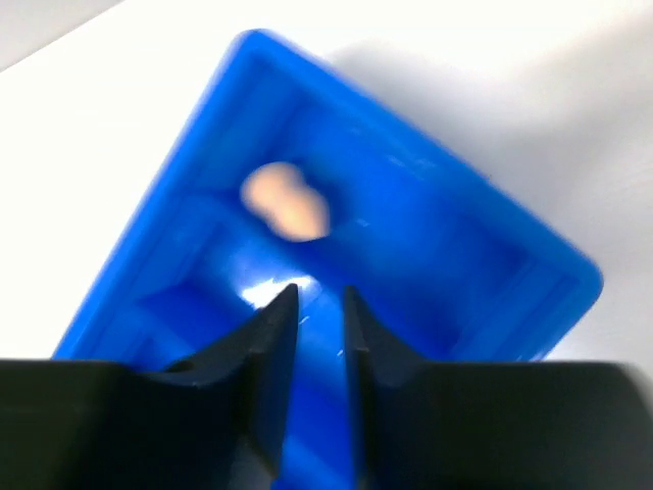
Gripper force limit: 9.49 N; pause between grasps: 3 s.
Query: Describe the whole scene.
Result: A shiny blue tray split into compartments sits on a white surface, with a small, blurry peach-coloured object inside it. The dark jaws of a gripper reach in from the bottom of the picture.
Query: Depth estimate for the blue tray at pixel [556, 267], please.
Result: Approx. 6.9 inches.
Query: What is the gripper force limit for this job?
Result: The gripper force limit is 9.49 N.
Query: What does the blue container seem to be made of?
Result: It seems to be made of shiny, hard plastic.
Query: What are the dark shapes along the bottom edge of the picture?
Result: They are the two jaws of a gripper.
